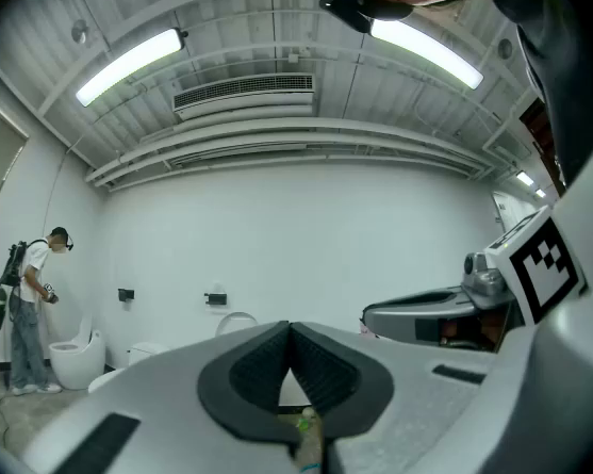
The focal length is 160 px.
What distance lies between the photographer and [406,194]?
1780 mm

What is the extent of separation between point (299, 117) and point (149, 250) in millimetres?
2130

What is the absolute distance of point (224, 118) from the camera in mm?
1296

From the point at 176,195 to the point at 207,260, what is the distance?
3.300 ft

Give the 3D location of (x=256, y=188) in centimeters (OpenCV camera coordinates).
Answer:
(-44.3, -54.6, 170.8)

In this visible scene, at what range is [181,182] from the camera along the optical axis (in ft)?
5.70

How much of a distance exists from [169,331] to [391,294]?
7.079ft

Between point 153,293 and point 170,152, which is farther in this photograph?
point 170,152

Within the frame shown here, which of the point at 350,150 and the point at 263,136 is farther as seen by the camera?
the point at 350,150

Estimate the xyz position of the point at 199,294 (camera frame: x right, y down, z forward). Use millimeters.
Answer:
(-895, 527, 1283)

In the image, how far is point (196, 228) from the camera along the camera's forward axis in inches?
59.65

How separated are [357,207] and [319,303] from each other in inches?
41.68

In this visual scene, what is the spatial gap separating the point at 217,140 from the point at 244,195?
0.67m

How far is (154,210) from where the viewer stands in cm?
158.7

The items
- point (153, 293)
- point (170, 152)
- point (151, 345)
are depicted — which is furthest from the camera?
point (170, 152)

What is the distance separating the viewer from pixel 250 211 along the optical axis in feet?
5.25

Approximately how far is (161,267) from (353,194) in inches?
87.89

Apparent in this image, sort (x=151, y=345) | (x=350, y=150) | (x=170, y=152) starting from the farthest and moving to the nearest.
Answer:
(x=350, y=150) → (x=170, y=152) → (x=151, y=345)

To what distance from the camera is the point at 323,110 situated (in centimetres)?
164.0

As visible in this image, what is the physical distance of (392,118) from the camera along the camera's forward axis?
1701mm

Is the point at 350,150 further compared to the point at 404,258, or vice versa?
the point at 350,150

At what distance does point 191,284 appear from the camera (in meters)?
1.31

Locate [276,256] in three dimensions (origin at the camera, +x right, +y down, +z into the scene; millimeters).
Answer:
(-184, 174, 1443)
